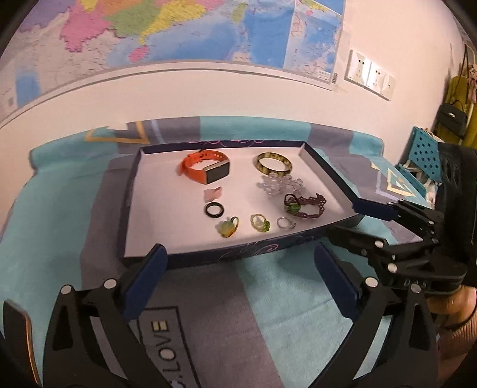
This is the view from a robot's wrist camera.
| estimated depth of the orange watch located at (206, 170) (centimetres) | 23.0 |
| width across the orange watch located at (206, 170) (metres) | 0.070 |
